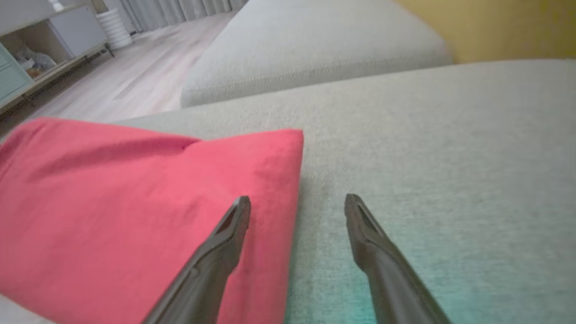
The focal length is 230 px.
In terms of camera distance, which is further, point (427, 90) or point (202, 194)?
point (427, 90)

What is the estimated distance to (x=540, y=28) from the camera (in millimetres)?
329

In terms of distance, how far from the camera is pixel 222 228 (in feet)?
0.290

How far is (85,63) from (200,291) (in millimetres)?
3330

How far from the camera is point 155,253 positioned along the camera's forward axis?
4.27 inches

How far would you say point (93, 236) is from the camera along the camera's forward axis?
0.382 feet

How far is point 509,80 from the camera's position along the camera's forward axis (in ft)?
0.765

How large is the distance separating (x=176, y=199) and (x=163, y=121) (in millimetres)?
194

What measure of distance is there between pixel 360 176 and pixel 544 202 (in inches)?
4.11

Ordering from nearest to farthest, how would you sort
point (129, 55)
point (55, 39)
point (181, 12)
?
point (55, 39)
point (129, 55)
point (181, 12)

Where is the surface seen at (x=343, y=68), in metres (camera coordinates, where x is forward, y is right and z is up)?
(0.427, 0.098, 0.164)

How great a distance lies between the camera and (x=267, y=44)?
1.635 ft

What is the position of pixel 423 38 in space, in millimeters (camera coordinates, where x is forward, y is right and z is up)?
(440, 250, 228)

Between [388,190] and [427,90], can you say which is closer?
[388,190]

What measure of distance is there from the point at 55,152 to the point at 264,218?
0.495 ft

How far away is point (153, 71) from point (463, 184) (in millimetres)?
2067

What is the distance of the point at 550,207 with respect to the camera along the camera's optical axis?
0.392ft

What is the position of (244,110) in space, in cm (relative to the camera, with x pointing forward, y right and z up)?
(26.9, -4.8, 5.8)

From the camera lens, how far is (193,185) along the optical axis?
13.4cm

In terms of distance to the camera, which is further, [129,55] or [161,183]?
[129,55]

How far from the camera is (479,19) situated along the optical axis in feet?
1.272

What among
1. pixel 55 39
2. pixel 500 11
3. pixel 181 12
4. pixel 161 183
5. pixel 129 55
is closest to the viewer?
pixel 161 183

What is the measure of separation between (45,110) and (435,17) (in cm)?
233.1
